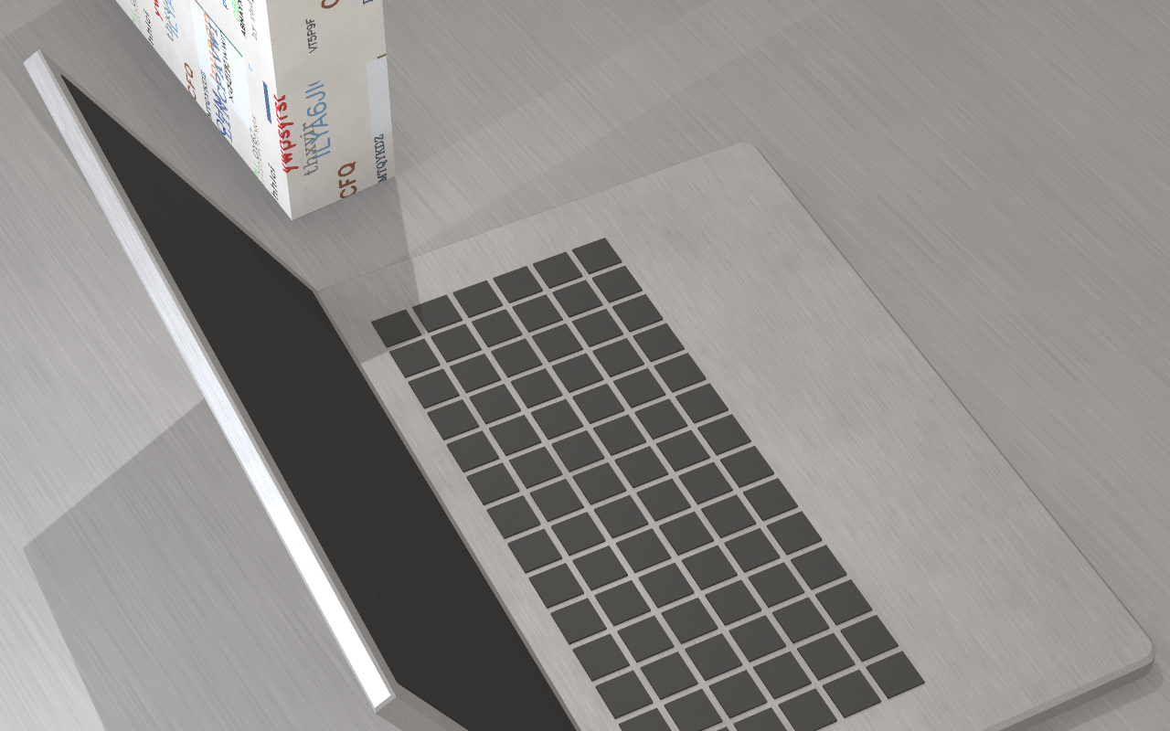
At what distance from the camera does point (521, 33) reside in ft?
4.06

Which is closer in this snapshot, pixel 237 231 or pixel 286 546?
pixel 286 546

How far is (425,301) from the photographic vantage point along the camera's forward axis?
1.10 metres

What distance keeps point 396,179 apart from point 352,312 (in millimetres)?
96

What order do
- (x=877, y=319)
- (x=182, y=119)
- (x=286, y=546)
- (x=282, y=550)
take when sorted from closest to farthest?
(x=286, y=546) < (x=282, y=550) < (x=877, y=319) < (x=182, y=119)

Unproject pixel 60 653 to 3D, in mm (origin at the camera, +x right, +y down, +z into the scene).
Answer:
(-201, 111, 993)

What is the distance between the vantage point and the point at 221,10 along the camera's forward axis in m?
1.11

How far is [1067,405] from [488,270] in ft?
0.83

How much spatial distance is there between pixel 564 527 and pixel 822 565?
102mm

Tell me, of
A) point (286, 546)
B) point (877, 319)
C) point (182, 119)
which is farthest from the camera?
point (182, 119)

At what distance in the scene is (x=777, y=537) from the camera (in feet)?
3.33

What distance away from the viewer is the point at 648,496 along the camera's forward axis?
3.375ft

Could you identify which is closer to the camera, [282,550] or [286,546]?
[286,546]

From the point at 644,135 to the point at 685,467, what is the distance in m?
0.21

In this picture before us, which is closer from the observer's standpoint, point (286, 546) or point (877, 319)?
point (286, 546)

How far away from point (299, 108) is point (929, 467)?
309 millimetres

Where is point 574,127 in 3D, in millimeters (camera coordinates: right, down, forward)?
(-5, -110, 1192)

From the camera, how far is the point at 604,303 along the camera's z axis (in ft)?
3.61

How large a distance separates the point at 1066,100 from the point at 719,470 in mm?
290

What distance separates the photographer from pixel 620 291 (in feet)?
3.62

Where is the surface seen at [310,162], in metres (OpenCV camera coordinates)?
(-0.120, -0.089, 1.133)

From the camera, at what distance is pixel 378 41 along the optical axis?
3.636ft

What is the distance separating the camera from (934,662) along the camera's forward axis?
97.6cm
